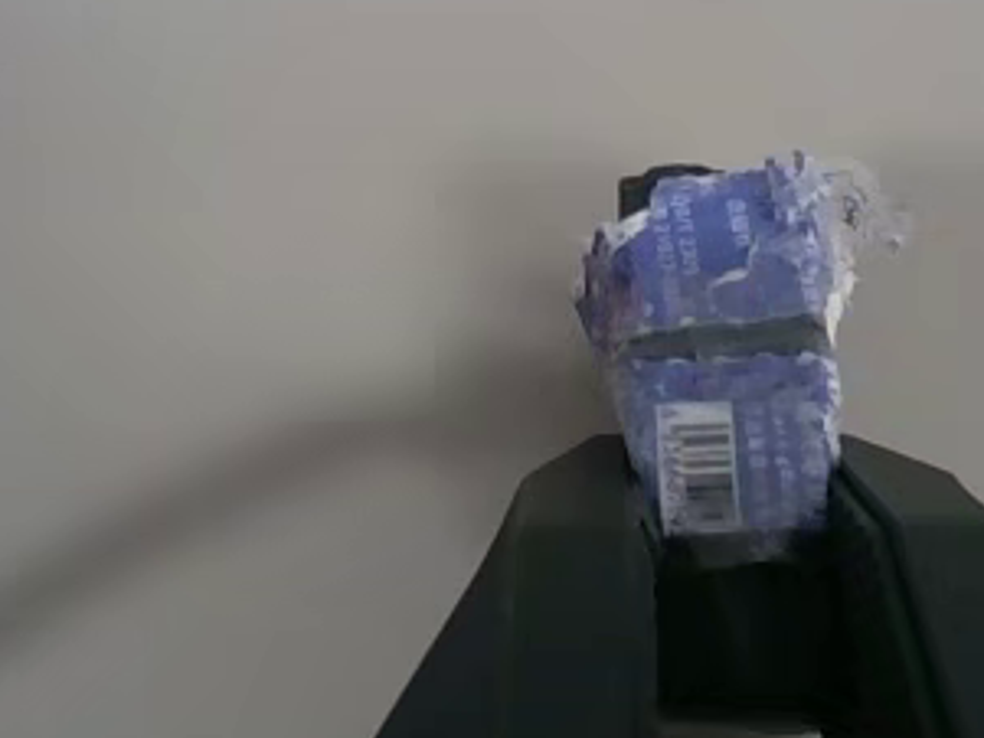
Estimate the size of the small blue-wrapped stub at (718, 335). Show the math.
Real size ≈ 2.7 cm
Edges: (665, 530), (765, 164)
Size in pixels = √((765 - 665)² + (530 - 164)²) = 379 px
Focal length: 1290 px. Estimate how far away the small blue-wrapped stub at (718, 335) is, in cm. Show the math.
Depth = focal length × real size / size in pixels = 1290 × 2.7 / 379 = 9.2 cm
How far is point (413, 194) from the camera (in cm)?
11.1
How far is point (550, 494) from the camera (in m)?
0.084
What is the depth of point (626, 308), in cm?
9.1
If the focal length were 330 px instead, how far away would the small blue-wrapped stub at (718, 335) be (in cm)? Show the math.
Depth = focal length × real size / size in pixels = 330 × 2.7 / 379 = 2.4 cm
